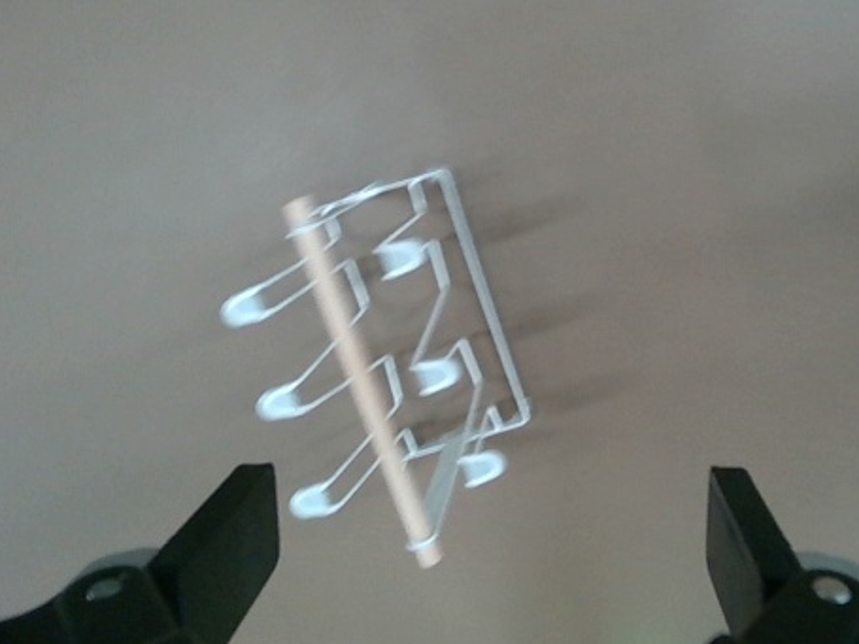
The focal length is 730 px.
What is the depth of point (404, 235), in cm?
60.9
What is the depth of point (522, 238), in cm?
61.0
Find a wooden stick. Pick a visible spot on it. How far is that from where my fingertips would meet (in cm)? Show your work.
Where the fingertips would meet: pixel (492, 511), depth ≈ 16.4 cm
Wooden stick: pixel (329, 291), depth ≈ 44.1 cm
Ahead = object depth - fingertip depth = 44.1 - 16.4 = 27.7 cm
Right of the fingertips ≈ -11.6 cm
Down from the fingertips ≈ -2.8 cm
Straight-line distance = sqrt(ahead^2 + right^2 + down^2) = sqrt(27.7^2 + (-11.6)^2 + (-2.8)^2) = 30.2 cm
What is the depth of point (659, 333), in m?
0.62
